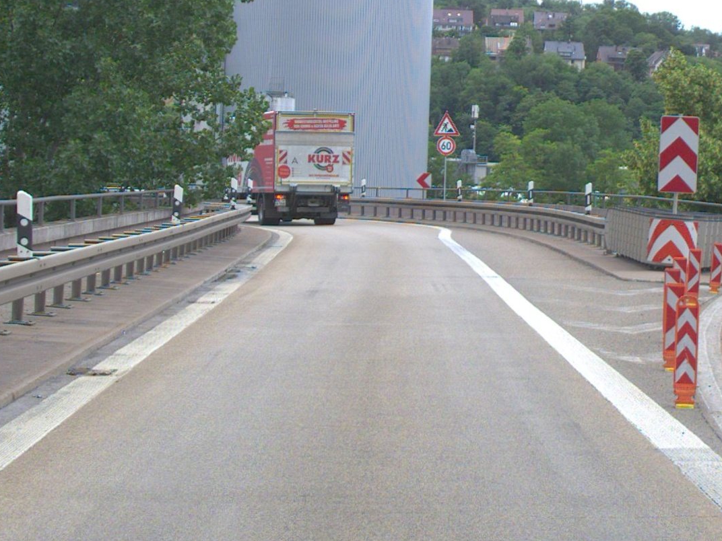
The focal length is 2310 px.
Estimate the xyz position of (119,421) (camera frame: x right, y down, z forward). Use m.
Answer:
(-1.46, 0.91, 14.04)

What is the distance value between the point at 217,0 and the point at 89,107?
334cm

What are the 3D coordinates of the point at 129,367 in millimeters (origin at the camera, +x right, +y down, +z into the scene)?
(-1796, 743, 17948)

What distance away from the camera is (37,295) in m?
18.6

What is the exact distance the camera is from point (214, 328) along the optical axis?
2261cm

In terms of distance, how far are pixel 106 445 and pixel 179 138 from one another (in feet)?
113

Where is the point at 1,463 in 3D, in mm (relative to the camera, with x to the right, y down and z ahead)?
(-1853, 985, 11934)

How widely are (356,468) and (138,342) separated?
340 inches

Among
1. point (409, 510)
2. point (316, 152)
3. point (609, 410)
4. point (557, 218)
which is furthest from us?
point (316, 152)

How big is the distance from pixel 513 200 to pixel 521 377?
53532 millimetres

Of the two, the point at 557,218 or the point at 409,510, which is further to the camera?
the point at 557,218

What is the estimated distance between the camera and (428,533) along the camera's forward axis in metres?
9.83

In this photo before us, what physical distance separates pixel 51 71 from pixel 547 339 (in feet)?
82.5

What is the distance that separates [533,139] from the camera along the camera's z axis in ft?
242

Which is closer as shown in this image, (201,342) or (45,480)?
(45,480)

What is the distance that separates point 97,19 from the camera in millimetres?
45030

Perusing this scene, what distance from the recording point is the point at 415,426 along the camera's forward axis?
45.9 ft

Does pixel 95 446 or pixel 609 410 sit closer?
pixel 95 446

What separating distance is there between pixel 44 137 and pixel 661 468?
111 feet

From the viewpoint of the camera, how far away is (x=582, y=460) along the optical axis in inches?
492

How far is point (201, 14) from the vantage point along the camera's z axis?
45.6 m

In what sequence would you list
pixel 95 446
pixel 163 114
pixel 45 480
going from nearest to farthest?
1. pixel 45 480
2. pixel 95 446
3. pixel 163 114

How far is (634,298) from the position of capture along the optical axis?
29.7 m
